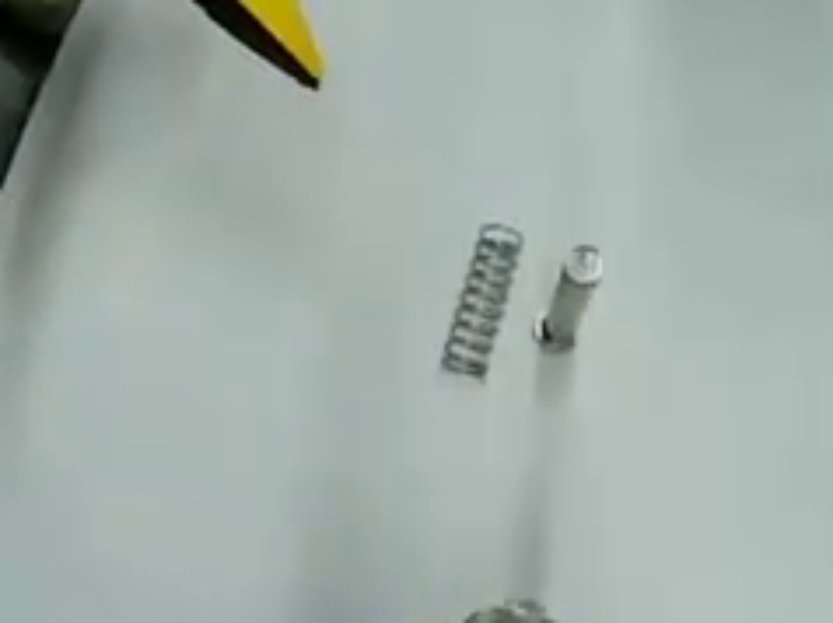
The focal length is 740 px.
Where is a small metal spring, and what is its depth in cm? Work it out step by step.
Pixel: (491, 267)
Endpoints: (463, 372), (503, 227)
Size in pixels = sqrt((503 - 463)**2 + (372 - 227)**2) = 150 px
Actual size ~ 5.3 cm
Distance = focal length * actual size / size in pixels = 740 * 5.3 / 150 = 26.1 cm
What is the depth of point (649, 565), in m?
0.229
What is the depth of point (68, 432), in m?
0.234
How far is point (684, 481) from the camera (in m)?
0.239
